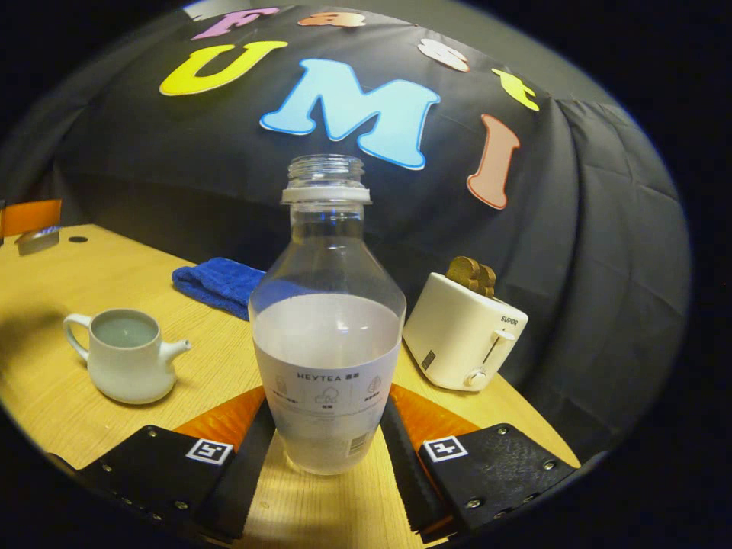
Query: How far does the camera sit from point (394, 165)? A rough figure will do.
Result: Around 48 cm.
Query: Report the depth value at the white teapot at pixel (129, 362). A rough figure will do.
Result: Around 9 cm.
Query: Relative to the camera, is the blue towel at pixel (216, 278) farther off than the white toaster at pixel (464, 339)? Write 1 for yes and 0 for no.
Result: 1
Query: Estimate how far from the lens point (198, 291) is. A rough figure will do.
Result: Around 32 cm.
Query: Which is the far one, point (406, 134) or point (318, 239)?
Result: Point (406, 134).
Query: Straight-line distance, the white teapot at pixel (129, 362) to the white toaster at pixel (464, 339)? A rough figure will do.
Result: Around 36 cm.
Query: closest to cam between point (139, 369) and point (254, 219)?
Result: Point (139, 369).
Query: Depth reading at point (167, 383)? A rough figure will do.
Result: Around 13 cm.
